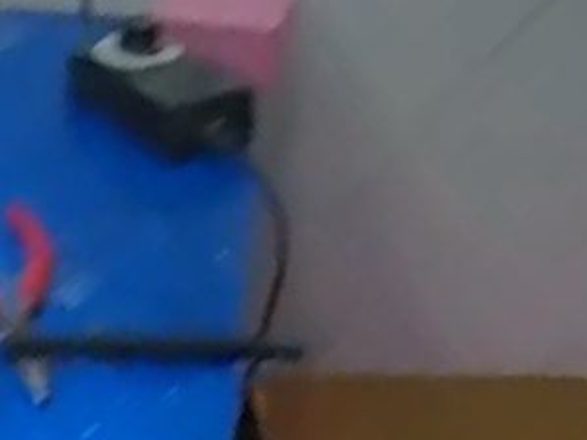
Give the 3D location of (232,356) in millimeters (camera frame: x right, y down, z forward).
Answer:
(-22, 49, 516)

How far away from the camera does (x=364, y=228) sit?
3.349 ft

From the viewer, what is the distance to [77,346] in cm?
50.7

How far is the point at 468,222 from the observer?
3.138ft

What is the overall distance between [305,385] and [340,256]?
22.2cm

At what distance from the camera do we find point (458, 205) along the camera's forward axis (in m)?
0.947

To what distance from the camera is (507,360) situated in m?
1.066

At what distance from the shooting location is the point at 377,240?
1021 mm

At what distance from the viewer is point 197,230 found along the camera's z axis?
0.602 metres

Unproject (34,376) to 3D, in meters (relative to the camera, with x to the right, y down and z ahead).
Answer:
(-0.092, 0.056, 0.503)

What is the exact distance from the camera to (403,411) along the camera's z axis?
87.6 centimetres

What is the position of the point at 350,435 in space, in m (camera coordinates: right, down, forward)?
(0.033, 0.128, 0.869)

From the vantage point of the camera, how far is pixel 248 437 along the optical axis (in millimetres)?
779
